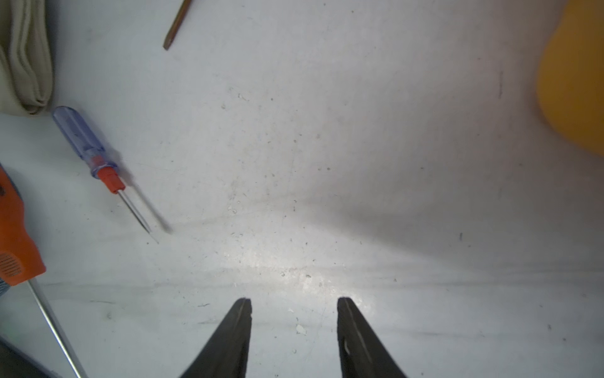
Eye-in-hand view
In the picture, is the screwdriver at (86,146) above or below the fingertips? above
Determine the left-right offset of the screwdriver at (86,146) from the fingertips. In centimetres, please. left by 19.5 cm
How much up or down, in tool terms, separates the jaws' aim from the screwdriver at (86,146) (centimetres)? up by 3.4 cm
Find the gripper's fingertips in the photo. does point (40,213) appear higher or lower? higher
